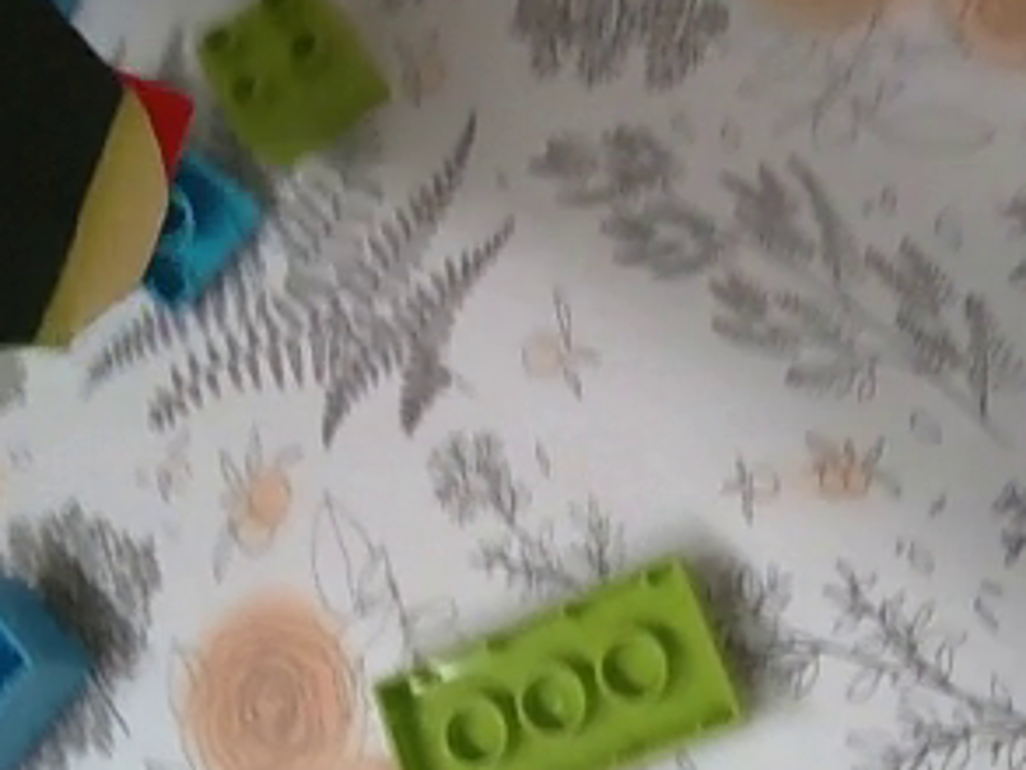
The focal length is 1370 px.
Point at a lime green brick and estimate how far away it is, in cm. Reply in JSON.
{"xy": [292, 78], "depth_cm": 29.8}
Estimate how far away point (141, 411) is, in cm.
31.2
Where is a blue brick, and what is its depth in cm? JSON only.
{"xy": [208, 211], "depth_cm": 31.0}
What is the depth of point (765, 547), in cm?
25.0
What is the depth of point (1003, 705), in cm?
22.7
